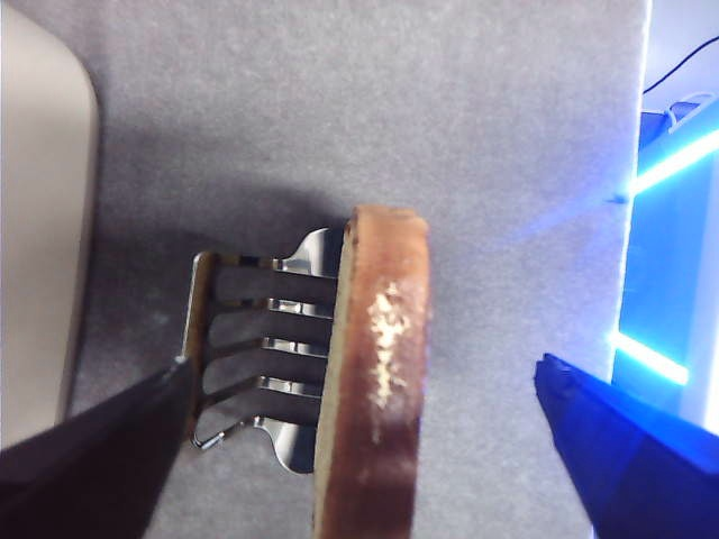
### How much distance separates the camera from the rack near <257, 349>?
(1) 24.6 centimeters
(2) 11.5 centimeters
(1) 24.6 centimeters

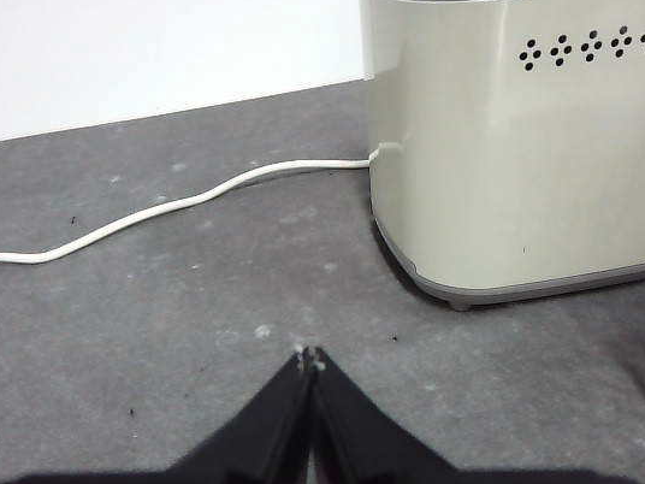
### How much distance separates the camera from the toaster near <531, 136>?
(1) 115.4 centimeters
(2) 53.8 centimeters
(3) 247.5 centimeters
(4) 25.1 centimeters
(4) 25.1 centimeters

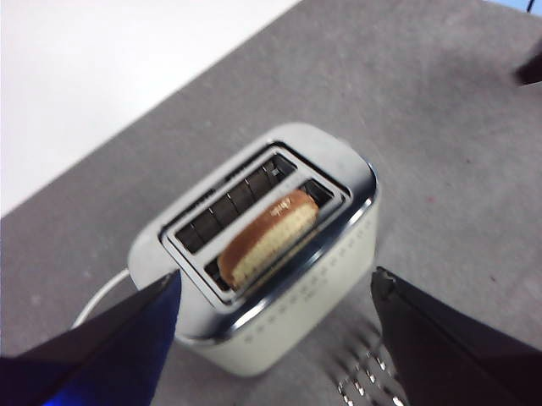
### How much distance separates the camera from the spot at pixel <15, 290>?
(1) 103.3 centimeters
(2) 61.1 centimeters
(2) 61.1 centimeters

